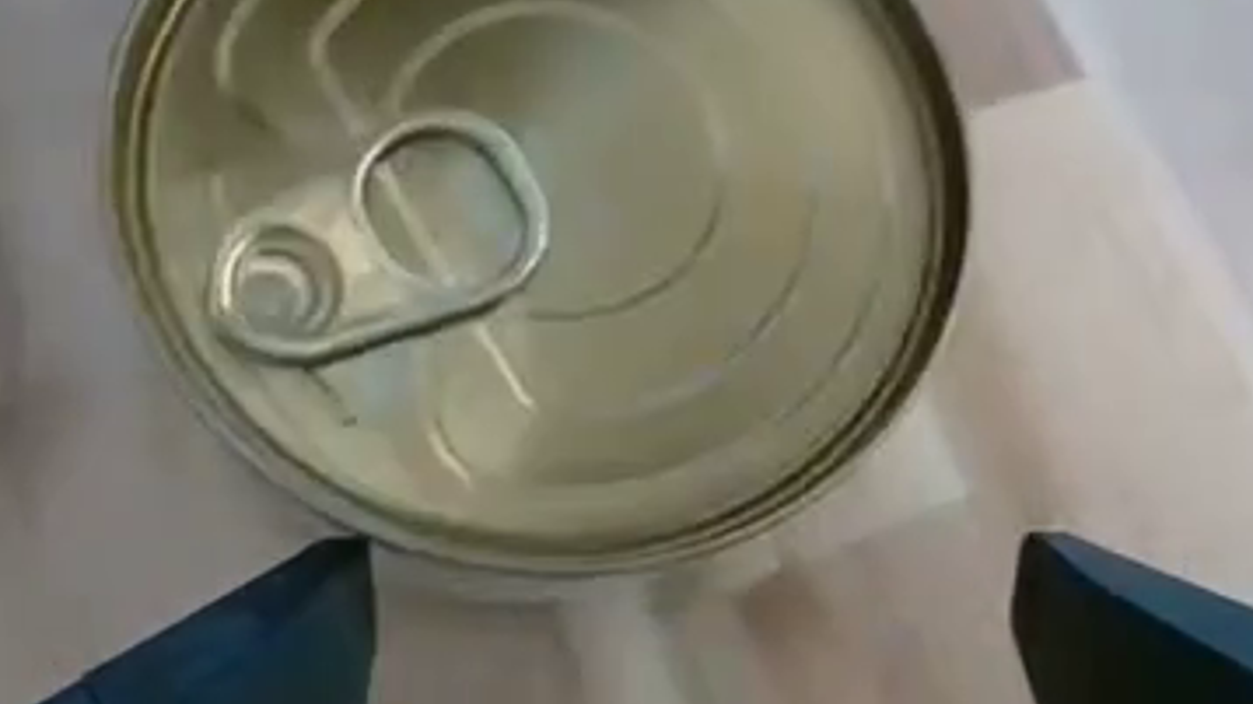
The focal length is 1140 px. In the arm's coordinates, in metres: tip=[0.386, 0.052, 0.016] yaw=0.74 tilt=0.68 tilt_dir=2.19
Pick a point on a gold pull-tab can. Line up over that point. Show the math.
Gold pull-tab can: pixel (540, 176)
Going straight down, the gripper lands at: (671, 610)
Offset right in the picture: about -0.017 m
Offset up in the picture: about 0.042 m
Picture right, in the arm's axes = (cos(yaw), sin(yaw)) = (cos(0.74), sin(0.74)) = (0.738, 0.674)
Picture up, in the arm's axes = (-sin(yaw), cos(yaw)) = (-0.674, 0.738)
Move = offset right * picture right + offset up * picture up = -0.017 * (0.738, 0.674) + 0.042 * (-0.674, 0.738) = (-0.041, 0.020) m
Goal = tip + move = (0.386, 0.052) + (-0.041, 0.020) = (0.345, 0.072) m
Distance to move = sqrt((-0.041)^2 + 0.020^2) = 0.046 m
Lined up already (within 0.02 m)? 0.046 >= 0.02, so no
